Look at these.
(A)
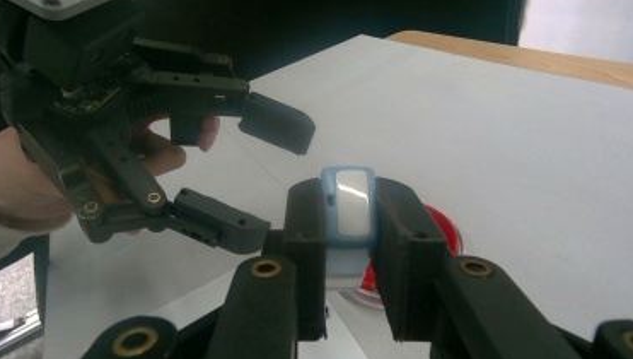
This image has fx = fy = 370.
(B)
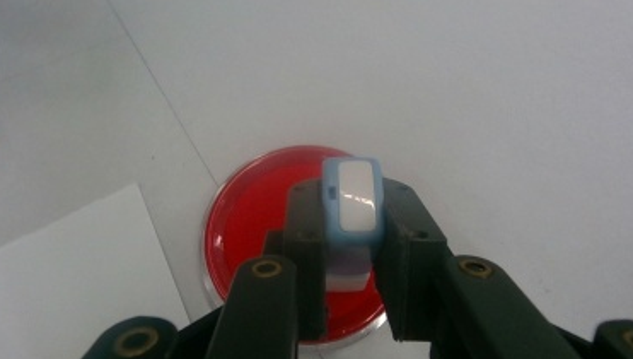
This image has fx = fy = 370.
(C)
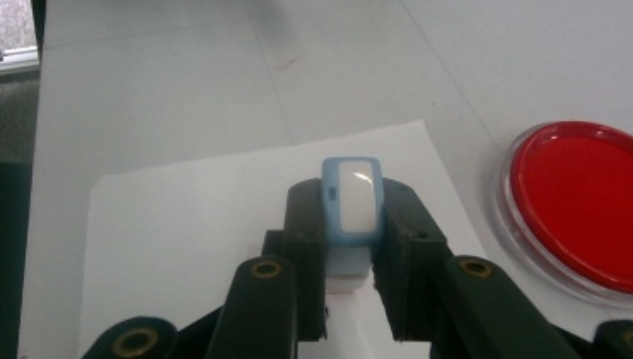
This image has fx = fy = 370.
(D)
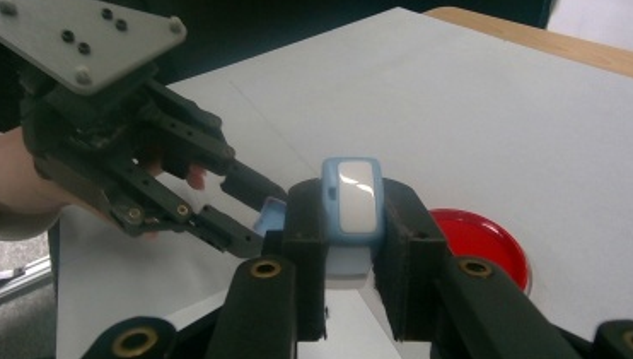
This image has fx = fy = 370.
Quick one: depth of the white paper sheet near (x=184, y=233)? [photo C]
Roughly 14.0 cm.
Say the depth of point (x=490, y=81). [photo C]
Roughly 19.7 cm.
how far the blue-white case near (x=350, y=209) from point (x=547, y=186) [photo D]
Roughly 22.2 cm.
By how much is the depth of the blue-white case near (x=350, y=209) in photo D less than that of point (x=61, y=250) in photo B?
5.4 cm.
